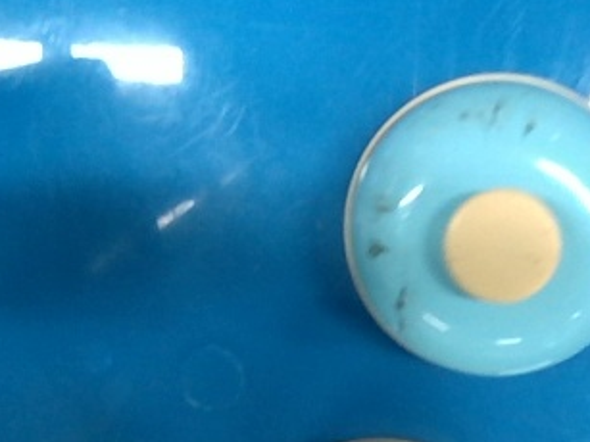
which nearer the spot at (564, 375) vs the spot at (52, 377)	the spot at (564, 375)
which nearer the spot at (489, 112) vs the spot at (287, 377)	the spot at (489, 112)
which nearer the spot at (489, 329) vs the spot at (419, 364)	the spot at (489, 329)
camera depth of the spot at (487, 279)	13 cm
Euclidean the spot at (489, 329)–the spot at (564, 375)	4 cm
distance between the spot at (287, 377) and the spot at (52, 377)	6 cm
